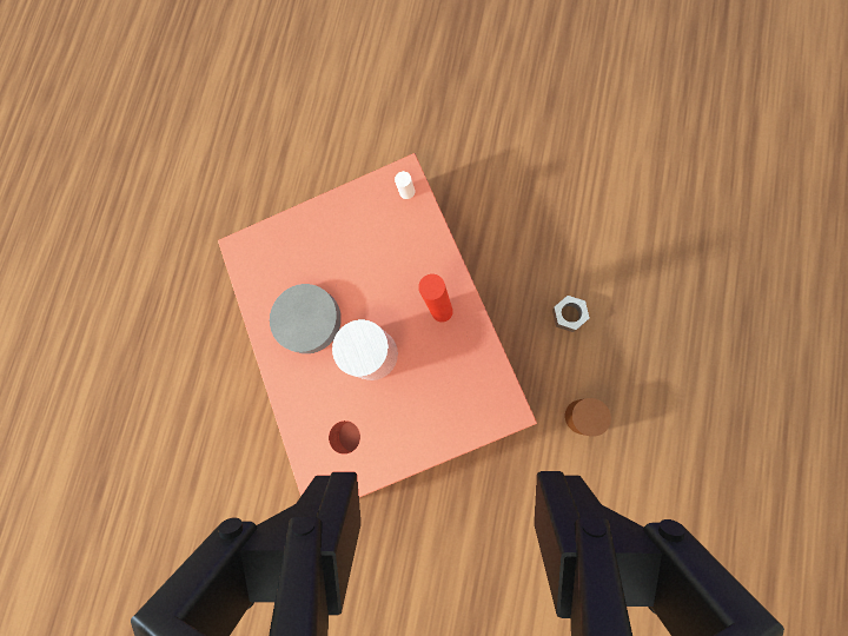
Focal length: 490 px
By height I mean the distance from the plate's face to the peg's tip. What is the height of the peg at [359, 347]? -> around 2.9 centimeters
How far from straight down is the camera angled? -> around 13°
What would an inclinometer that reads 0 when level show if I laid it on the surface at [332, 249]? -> around 0°
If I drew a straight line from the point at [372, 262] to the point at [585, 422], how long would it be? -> around 15.4 centimeters
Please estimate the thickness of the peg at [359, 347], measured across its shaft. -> around 3.0 centimeters
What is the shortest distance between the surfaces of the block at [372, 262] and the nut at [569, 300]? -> around 3.9 centimeters
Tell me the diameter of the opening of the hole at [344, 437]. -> around 1.8 centimeters
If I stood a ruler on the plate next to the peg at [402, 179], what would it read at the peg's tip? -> around 1.7 centimeters
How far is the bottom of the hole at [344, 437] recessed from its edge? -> around 2.1 centimeters
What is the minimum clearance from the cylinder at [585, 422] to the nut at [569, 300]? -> around 4.2 centimeters
